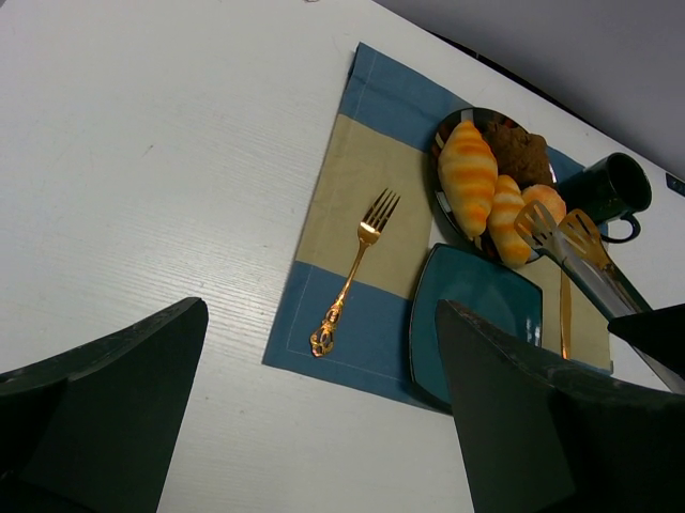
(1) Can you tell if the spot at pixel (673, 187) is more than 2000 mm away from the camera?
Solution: No.
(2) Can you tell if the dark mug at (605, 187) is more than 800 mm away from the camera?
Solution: No.
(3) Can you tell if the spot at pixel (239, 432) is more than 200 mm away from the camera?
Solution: Yes.
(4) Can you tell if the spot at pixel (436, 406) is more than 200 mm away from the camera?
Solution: Yes.
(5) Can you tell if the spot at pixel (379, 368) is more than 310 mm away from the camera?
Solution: Yes.
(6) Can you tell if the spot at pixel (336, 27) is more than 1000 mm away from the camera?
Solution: No.
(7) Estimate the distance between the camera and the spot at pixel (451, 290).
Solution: Roughly 485 mm.
